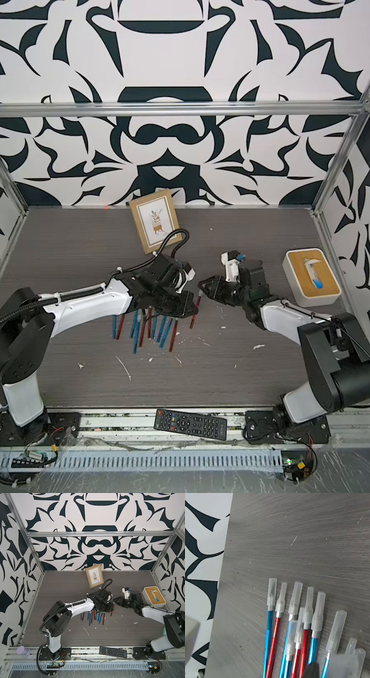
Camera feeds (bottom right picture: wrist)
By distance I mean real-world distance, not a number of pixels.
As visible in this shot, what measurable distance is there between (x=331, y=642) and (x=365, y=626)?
0.045m

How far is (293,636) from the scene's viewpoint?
29.3 cm

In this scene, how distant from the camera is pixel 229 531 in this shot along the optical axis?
2.377ft

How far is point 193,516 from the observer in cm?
72.4

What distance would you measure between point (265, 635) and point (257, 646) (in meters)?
0.032

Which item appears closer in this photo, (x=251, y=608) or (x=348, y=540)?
(x=348, y=540)

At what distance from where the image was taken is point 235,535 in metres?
0.659

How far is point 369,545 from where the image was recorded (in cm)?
19.6

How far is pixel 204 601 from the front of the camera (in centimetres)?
76.3

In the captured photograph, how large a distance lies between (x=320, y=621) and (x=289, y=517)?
0.182 meters

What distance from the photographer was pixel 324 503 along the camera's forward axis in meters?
0.273

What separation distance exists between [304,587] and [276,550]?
12.3 centimetres

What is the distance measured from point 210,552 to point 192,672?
326mm

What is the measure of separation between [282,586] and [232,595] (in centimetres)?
29.6

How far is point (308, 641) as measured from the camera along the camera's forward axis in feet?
0.876

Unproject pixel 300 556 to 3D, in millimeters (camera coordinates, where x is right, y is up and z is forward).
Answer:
(34, 39, 321)

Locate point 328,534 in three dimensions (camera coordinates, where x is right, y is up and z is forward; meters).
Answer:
(0.061, 0.058, 0.261)

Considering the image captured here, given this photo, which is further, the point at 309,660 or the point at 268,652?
the point at 268,652

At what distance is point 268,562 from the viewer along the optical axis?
0.428 m

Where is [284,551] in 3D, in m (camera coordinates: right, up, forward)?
(0.012, 0.052, 0.370)

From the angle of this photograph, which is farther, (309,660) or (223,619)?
(223,619)

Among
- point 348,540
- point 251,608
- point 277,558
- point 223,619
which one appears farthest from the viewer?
point 223,619

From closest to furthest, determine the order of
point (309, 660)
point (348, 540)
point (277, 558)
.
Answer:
point (348, 540)
point (309, 660)
point (277, 558)
